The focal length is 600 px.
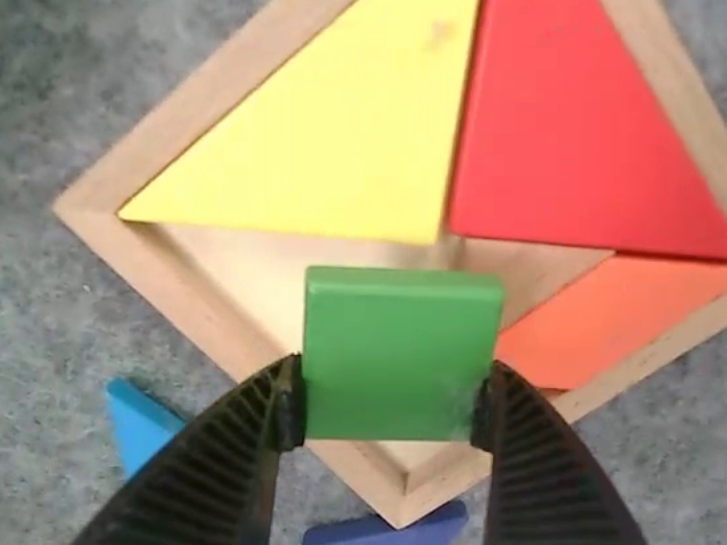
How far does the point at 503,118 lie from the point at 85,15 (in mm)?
87

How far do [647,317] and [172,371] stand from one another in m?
0.120

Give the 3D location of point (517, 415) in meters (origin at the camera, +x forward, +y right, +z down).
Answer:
(0.105, 0.027, 0.025)

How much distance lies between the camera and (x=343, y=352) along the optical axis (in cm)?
11.5

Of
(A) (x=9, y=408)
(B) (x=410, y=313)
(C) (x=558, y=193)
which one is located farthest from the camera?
(A) (x=9, y=408)

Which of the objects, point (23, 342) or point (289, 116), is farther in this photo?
point (23, 342)

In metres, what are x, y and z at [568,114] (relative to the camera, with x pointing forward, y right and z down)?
(0.125, 0.042, -0.032)

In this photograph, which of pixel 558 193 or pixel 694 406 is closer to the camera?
pixel 558 193

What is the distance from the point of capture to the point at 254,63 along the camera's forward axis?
117 millimetres

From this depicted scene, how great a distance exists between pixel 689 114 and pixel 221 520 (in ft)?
0.392

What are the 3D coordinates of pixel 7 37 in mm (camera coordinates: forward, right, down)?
(123, -72, -48)

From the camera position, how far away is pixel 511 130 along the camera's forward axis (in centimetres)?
12.5

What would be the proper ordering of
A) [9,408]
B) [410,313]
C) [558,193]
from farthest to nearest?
1. [9,408]
2. [558,193]
3. [410,313]

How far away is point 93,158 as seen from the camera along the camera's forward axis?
13.3cm

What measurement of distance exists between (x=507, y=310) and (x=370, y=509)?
0.075m

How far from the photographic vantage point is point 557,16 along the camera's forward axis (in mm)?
117

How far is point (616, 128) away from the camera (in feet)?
0.419

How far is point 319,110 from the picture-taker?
0.394ft

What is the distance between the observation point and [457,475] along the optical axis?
0.531 ft

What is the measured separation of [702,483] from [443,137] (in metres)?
0.141

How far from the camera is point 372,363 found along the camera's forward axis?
0.381ft

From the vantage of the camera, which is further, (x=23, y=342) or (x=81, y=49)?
(x=23, y=342)

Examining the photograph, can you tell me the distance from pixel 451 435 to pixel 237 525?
0.055m
